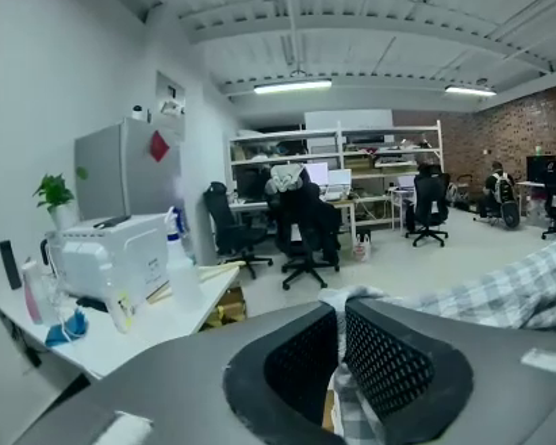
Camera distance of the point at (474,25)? 0.927 m
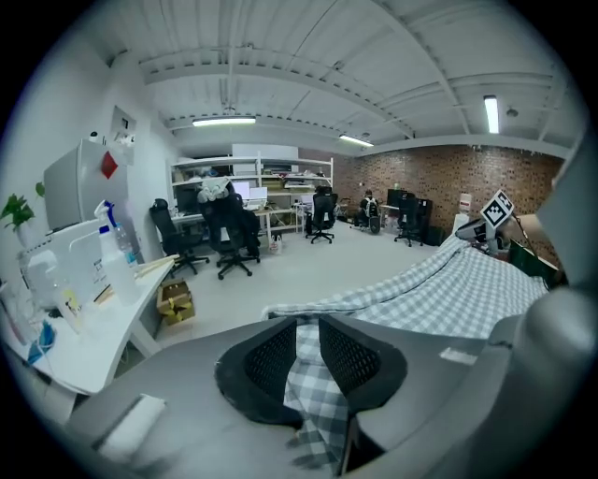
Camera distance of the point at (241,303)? 1.272 m
